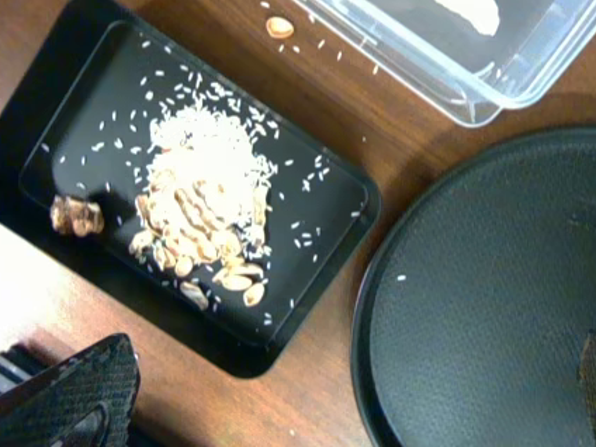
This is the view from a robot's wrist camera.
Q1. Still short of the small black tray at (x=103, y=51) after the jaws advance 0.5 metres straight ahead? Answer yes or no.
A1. no

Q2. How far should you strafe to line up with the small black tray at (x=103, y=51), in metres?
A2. left 0.209

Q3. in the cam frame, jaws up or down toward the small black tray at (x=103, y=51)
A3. up

